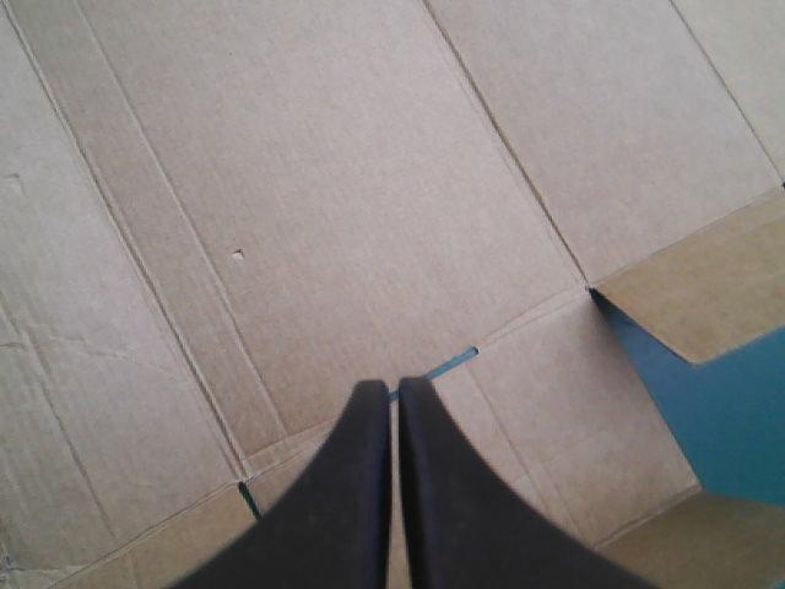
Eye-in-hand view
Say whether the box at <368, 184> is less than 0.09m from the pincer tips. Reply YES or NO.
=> NO
